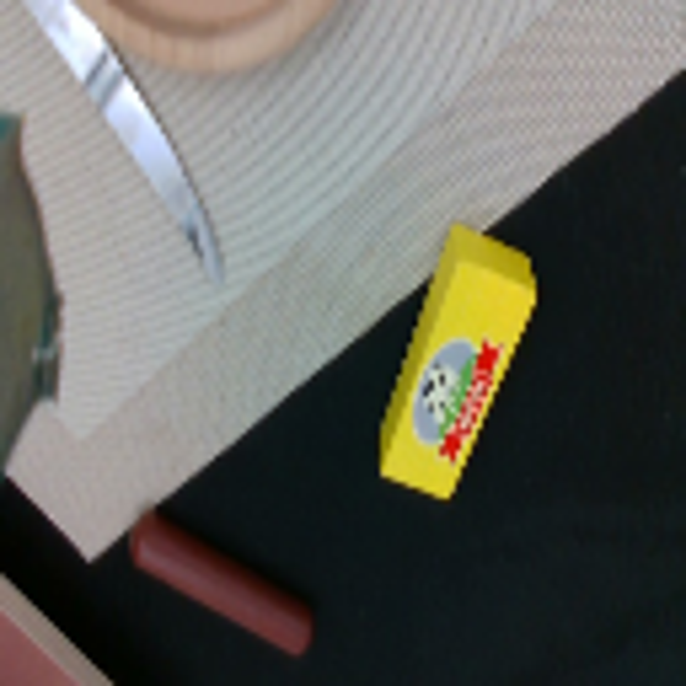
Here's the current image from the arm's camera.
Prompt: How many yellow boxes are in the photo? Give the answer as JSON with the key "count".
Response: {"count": 1}

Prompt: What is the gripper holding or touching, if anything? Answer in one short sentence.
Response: The gripper does not appear to be holding anything.

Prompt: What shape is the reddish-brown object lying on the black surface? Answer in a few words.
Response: A cylinder with rounded ends

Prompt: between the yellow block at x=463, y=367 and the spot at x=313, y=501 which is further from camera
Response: The spot at x=313, y=501.

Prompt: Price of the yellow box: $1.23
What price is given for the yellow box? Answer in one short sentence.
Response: The price given for the yellow box is $1.23.

